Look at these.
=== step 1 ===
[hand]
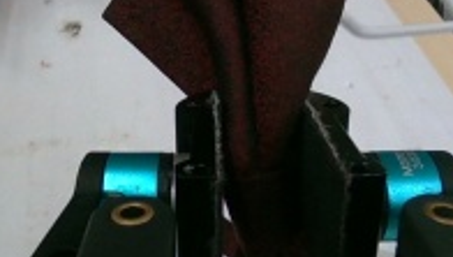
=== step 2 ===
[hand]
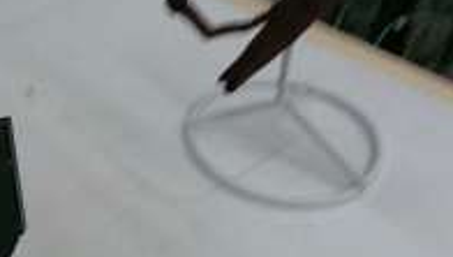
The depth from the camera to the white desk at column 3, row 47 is 0.423 m.
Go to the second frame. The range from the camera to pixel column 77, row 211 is 0.285 m.
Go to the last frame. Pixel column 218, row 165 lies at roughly 0.327 m from the camera.
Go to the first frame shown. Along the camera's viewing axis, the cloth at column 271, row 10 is 0.103 m out.
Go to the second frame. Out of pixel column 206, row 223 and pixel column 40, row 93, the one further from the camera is pixel column 40, row 93.
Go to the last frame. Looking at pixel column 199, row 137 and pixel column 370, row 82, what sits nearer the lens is pixel column 199, row 137.
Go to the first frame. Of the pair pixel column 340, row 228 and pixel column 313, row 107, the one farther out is pixel column 313, row 107.
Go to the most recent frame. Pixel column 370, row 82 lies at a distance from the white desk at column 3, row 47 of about 0.315 m.
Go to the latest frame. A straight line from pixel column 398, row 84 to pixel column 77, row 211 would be 0.285 m long.
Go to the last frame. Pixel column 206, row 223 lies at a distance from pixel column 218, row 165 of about 0.050 m.
